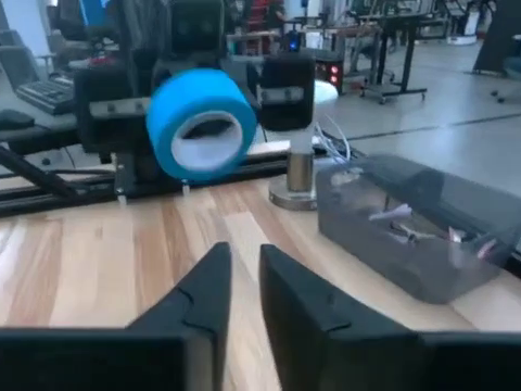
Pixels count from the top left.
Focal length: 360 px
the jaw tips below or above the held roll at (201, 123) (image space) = below
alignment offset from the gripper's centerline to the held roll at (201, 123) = left by 16 millimeters, up by 25 millimeters
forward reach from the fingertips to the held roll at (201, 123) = 97 millimeters
